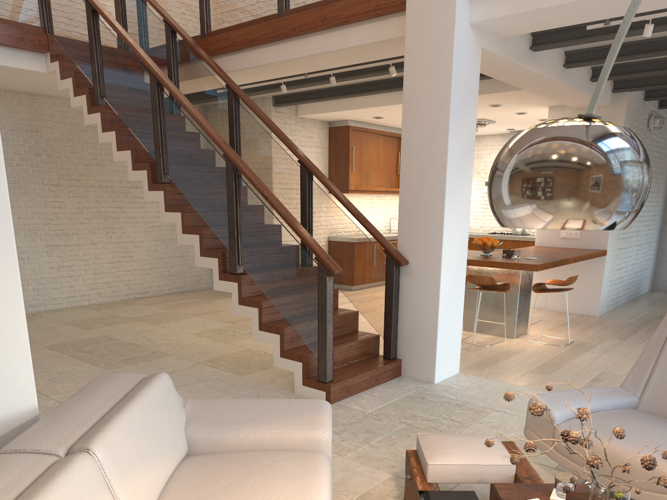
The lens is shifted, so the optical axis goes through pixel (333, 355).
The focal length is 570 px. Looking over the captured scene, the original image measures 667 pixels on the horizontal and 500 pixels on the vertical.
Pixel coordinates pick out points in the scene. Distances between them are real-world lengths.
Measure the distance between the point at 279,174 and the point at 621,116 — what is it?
4.74 m

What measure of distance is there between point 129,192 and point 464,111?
19.4 feet

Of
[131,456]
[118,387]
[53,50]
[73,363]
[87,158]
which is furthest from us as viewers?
[87,158]

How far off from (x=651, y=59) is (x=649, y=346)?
4.57m

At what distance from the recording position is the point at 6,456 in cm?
183

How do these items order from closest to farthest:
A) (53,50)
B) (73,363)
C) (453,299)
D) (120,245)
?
(453,299)
(73,363)
(53,50)
(120,245)

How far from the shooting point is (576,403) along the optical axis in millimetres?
3129

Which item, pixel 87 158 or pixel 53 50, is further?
pixel 87 158

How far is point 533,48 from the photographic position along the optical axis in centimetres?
520

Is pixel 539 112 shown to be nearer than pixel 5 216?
No

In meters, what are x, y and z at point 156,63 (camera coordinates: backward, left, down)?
(-6.44, 2.01, -3.32)

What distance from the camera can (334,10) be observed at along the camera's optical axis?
5047mm

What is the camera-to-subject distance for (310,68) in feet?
19.3

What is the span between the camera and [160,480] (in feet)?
7.45

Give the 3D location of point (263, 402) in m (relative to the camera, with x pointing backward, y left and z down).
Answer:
(-2.98, 0.37, 0.24)

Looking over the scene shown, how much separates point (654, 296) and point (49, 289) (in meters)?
9.62

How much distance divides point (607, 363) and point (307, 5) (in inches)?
176

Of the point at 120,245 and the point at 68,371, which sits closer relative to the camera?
the point at 68,371

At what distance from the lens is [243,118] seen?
5.74 m

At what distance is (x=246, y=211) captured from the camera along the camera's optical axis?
4685mm

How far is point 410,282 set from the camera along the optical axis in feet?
16.1

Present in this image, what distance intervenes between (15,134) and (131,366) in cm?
415

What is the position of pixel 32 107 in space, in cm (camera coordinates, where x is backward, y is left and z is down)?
(-744, 394, -326)
